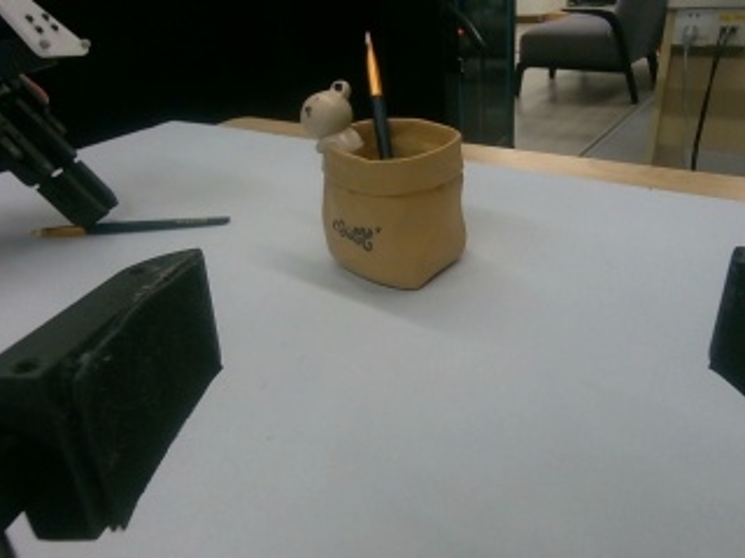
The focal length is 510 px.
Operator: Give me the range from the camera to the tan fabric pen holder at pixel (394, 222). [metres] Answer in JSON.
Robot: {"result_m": 0.263}
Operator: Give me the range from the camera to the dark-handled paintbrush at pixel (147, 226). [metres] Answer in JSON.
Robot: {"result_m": 0.379}
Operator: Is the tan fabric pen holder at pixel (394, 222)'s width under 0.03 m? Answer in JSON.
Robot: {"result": false}
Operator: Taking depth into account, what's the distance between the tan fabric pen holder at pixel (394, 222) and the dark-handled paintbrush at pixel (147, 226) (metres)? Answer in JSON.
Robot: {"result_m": 0.226}
